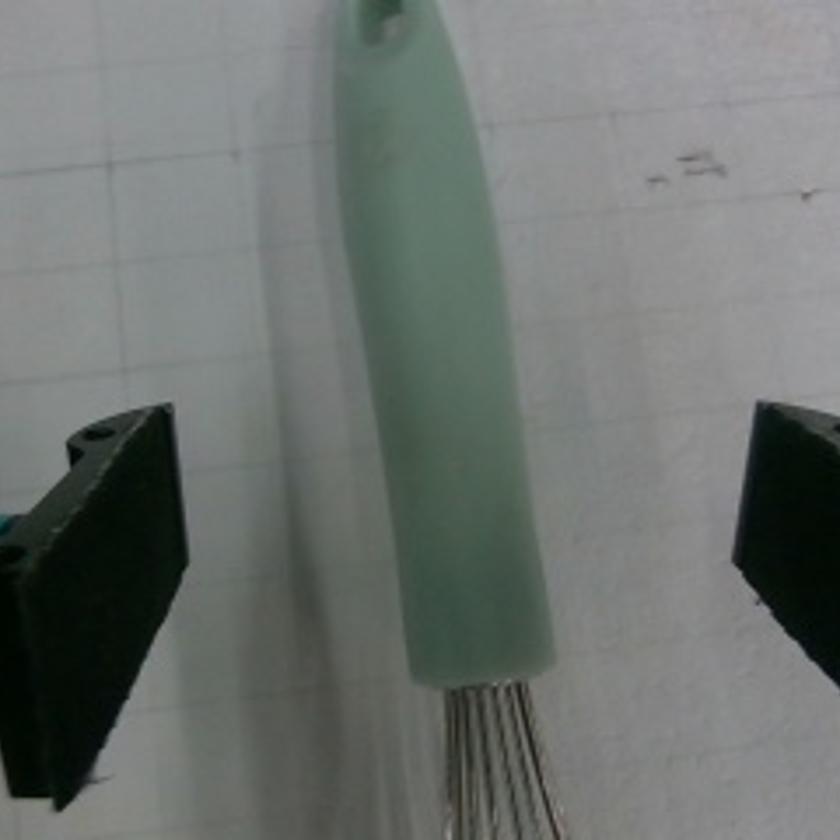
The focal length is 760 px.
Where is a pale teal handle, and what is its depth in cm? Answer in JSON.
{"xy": [414, 194], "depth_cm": 12.0}
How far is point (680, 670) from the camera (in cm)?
13.3
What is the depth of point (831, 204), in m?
0.146
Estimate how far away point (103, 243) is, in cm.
14.0
